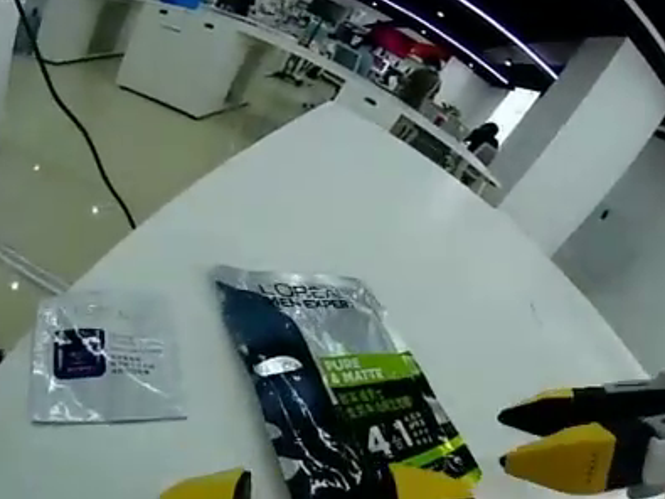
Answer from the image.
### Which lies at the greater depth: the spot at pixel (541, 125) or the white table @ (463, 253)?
spot at pixel (541, 125)

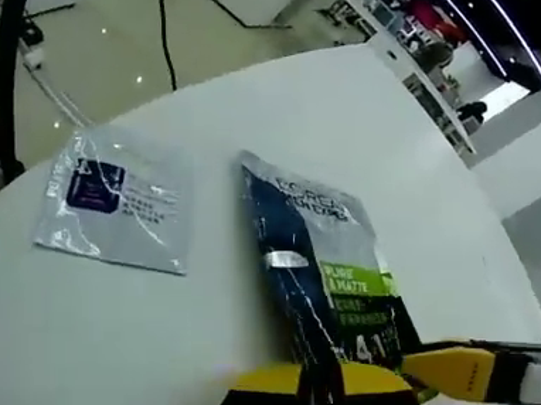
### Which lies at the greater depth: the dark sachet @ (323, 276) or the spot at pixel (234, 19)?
spot at pixel (234, 19)

